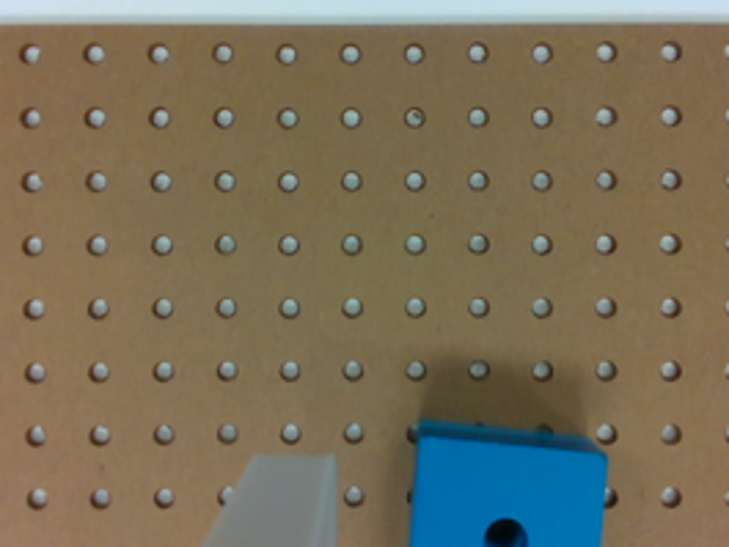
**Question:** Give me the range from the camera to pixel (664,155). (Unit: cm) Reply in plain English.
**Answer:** Looking through the camera, pixel (664,155) is about 33.4 centimeters away.

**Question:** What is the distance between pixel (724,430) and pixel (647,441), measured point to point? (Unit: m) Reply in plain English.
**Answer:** The actual distance between pixel (724,430) and pixel (647,441) is close to 0.031 meters.

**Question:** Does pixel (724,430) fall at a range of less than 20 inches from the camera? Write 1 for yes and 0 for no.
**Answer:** 1

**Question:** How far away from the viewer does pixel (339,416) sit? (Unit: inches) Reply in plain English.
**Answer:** The z-distance from the camera to pixel (339,416) is 13.4 inches.

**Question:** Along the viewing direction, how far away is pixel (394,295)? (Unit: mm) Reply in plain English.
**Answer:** Pixel (394,295) appears at a camera distance of 337 millimeters.

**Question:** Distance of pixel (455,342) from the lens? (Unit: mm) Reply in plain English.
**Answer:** In this image, the depth of pixel (455,342) is roughly 338 millimeters.

